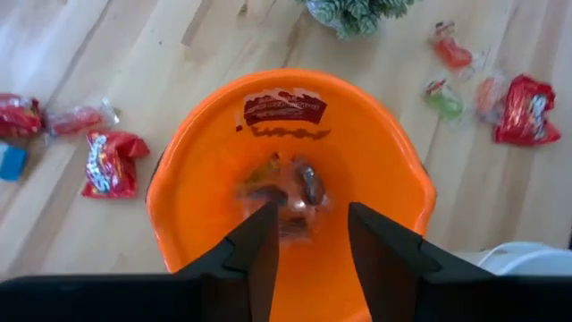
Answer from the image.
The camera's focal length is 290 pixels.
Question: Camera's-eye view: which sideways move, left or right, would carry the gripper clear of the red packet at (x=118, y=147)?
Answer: right

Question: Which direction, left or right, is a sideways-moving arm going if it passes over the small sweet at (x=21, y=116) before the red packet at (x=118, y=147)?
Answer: right

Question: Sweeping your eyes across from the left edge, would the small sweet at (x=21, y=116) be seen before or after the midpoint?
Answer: before

